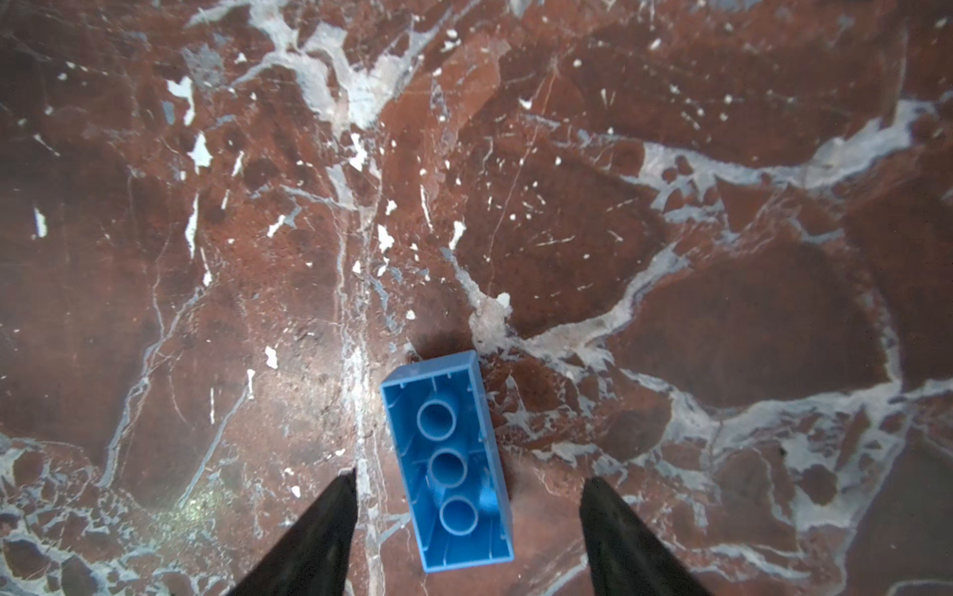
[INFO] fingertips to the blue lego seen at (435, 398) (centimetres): 2.7
